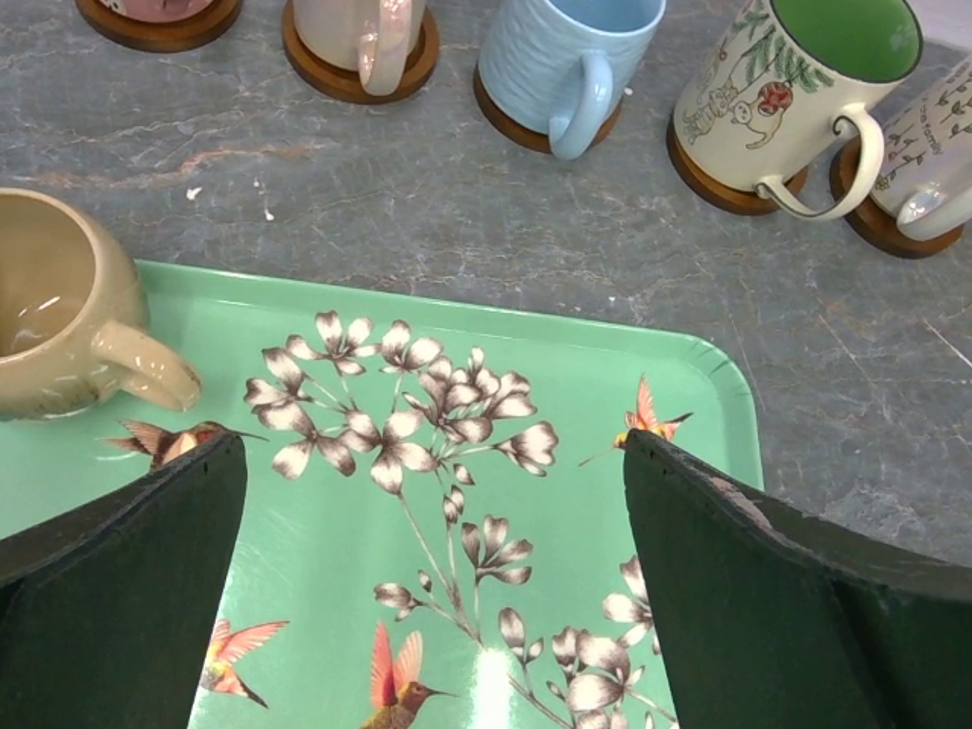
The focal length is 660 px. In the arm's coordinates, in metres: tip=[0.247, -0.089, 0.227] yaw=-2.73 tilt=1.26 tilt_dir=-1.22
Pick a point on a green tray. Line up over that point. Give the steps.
Green tray: at (337, 542)
Where the gripper would land: (358, 549)
Error right in the picture ≈ -0.010 m
Error up in the picture ≈ 0.003 m
Picture right, in the arm's axes = (cos(yaw), sin(yaw)) = (cos(-2.73), sin(-2.73)) = (-0.916, -0.400)
Picture up, in the arm's axes = (-sin(yaw), cos(yaw)) = (0.400, -0.916)
Move = error right * picture right + error up * picture up = -0.010 * (-0.916, -0.400) + 0.003 * (0.400, -0.916) = (0.010, 0.001) m
Goal = tip + move = (0.247, -0.089) + (0.010, 0.001) = (0.257, -0.088) m
Distance to move = sqrt(0.010^2 + 0.001^2) = 0.010 m
Lined up already (within 0.02 m)? 0.010 < 0.02, so yes
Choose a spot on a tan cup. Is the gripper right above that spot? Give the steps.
Tan cup: at (6, 292)
Where the gripper would land: (358, 549)
Error right in the picture ≈ -0.185 m
Error up in the picture ≈ 0.122 m
Picture right, in the arm's axes = (cos(yaw), sin(yaw)) = (cos(-2.73), sin(-2.73)) = (-0.916, -0.400)
Picture up, in the arm's axes = (-sin(yaw), cos(yaw)) = (0.400, -0.916)
Move = error right * picture right + error up * picture up = -0.185 * (-0.916, -0.400) + 0.122 * (0.400, -0.916) = (0.218, -0.038) m
Goal = tip + move = (0.247, -0.089) + (0.218, -0.038) = (0.465, -0.127) m
Distance to move = sqrt(0.218^2 + (-0.038)^2) = 0.221 m
Lined up (within 0.02 m)? 0.221 >= 0.02, so no
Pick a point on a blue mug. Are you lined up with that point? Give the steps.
Blue mug: at (561, 52)
Where the gripper would land: (358, 549)
Error right in the picture ≈ 0.102 m
Error up in the picture ≈ 0.275 m
Picture right, in the arm's axes = (cos(yaw), sin(yaw)) = (cos(-2.73), sin(-2.73)) = (-0.916, -0.400)
Picture up, in the arm's axes = (-sin(yaw), cos(yaw)) = (0.400, -0.916)
Move = error right * picture right + error up * picture up = 0.102 * (-0.916, -0.400) + 0.275 * (0.400, -0.916) = (0.017, -0.293) m
Goal = tip + move = (0.247, -0.089) + (0.017, -0.293) = (0.264, -0.382) m
Distance to move = sqrt(0.017^2 + (-0.293)^2) = 0.293 m
Lined up (within 0.02 m)? 0.293 >= 0.02, so no
